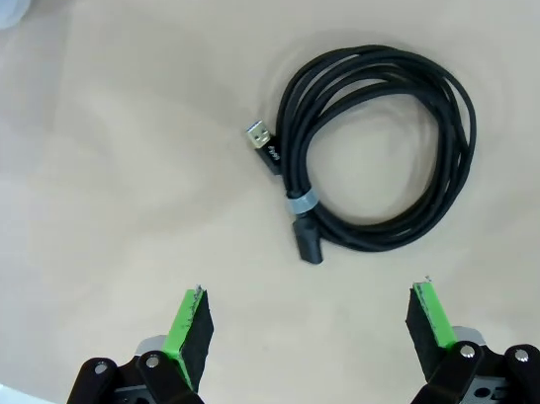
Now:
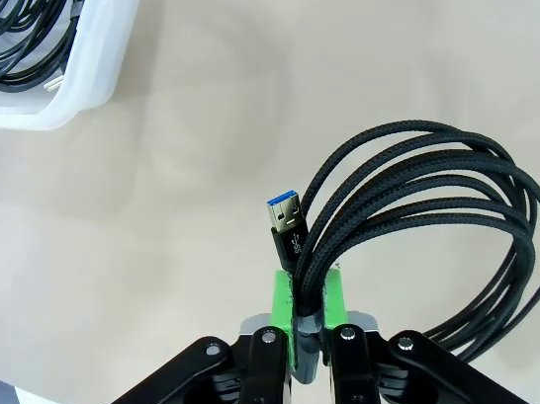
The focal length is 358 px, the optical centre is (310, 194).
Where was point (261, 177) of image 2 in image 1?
[217, 108]
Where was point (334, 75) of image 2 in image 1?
out of view
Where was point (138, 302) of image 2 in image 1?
[71, 277]
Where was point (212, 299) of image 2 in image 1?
[158, 274]
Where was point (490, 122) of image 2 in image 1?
[527, 53]
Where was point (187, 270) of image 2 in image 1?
[124, 236]
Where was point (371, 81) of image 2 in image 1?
out of view
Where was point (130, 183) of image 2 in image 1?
[48, 124]
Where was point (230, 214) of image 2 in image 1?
[175, 161]
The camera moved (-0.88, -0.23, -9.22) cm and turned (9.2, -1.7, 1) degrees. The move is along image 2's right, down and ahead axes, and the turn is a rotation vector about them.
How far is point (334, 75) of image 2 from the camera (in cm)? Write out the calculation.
In image 1: out of view, so can't triangulate
Depth ≈ 30.3 cm
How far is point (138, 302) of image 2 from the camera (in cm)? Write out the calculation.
In image 1: (71, 277)
Lens distortion: too large to triangulate
Depth ≈ 31.4 cm
